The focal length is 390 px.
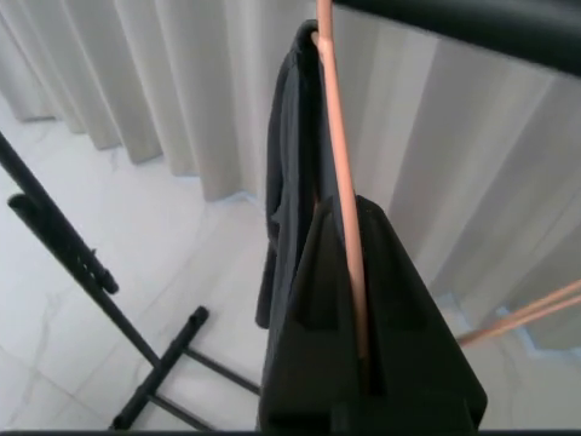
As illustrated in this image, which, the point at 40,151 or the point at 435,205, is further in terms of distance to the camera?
the point at 40,151

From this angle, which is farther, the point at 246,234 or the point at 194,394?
the point at 246,234

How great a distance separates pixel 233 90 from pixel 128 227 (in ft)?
2.088

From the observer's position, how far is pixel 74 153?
5.237 feet

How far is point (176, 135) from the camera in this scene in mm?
1372

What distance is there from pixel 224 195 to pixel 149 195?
28.1 centimetres

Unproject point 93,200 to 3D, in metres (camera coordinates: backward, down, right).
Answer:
(-1.463, -0.065, -0.717)

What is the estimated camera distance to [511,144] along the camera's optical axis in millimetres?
739

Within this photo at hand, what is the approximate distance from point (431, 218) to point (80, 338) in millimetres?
1060

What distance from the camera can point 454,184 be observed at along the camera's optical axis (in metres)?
0.928

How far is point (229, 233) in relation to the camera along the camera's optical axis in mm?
1390

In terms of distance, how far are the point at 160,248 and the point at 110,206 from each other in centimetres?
27.6

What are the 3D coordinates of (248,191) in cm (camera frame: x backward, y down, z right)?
(-144.7, -9.7, -15.1)

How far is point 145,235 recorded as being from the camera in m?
1.375

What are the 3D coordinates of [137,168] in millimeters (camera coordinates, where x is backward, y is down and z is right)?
(-1559, -193, -596)

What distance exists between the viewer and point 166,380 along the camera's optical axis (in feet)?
3.572

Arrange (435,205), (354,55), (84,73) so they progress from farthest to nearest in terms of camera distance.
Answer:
(84,73), (435,205), (354,55)

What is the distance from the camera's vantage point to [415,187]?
97.8cm

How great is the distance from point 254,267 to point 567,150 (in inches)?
36.55

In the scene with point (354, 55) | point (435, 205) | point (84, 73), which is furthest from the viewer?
point (84, 73)

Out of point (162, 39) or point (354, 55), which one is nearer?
point (354, 55)

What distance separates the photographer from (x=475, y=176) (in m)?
0.853

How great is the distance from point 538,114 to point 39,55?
151.4 cm
